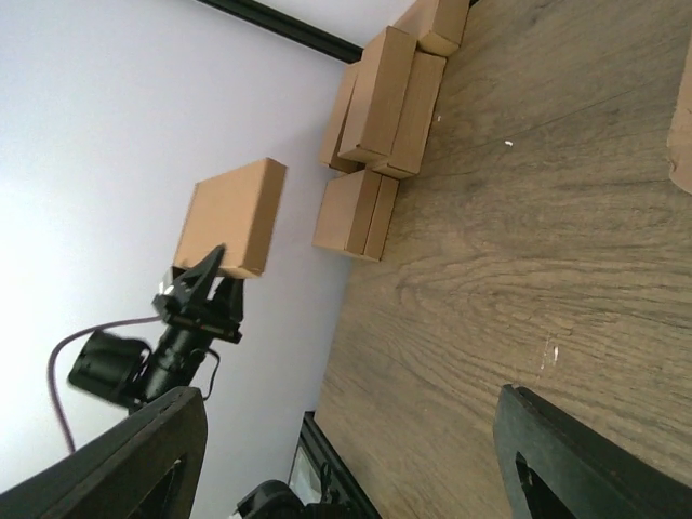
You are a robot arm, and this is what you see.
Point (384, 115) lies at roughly 24 inches from the camera.
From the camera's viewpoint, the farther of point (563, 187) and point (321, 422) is point (321, 422).
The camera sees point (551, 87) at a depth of 16 inches.
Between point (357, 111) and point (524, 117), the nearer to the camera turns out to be point (524, 117).
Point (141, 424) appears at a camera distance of 3 inches.
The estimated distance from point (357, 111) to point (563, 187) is 14 inches.
